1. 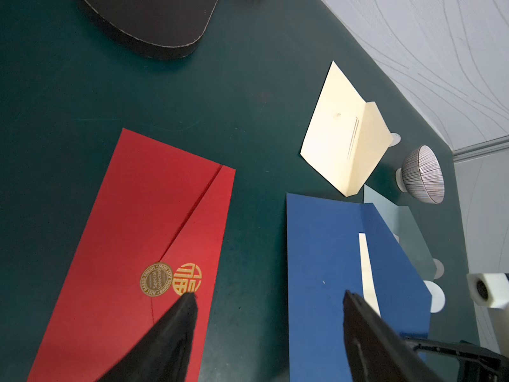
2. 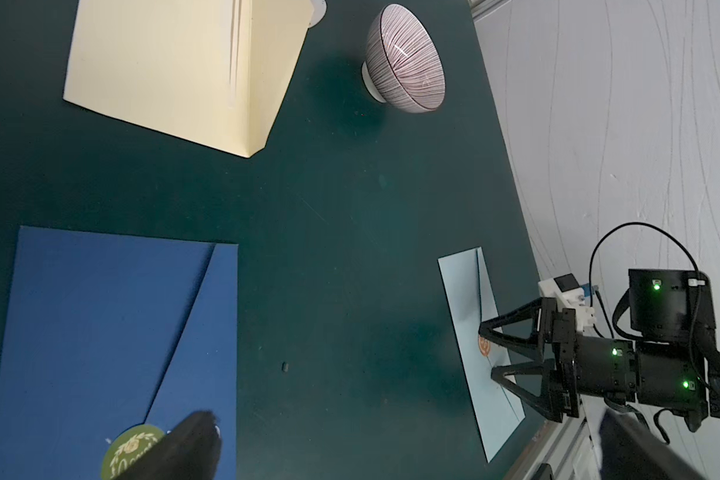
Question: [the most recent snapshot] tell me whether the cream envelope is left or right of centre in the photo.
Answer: Left.

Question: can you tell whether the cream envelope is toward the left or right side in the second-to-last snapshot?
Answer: Right.

